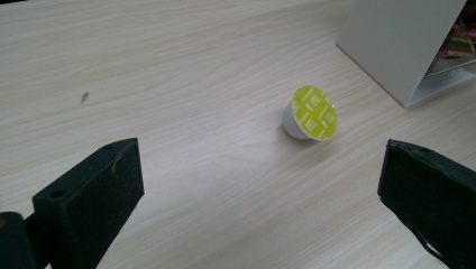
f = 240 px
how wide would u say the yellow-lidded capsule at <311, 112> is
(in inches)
1.9

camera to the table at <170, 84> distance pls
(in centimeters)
27.3

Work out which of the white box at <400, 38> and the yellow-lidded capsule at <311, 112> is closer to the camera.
yellow-lidded capsule

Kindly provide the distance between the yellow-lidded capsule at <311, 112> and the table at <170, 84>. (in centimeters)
15.6

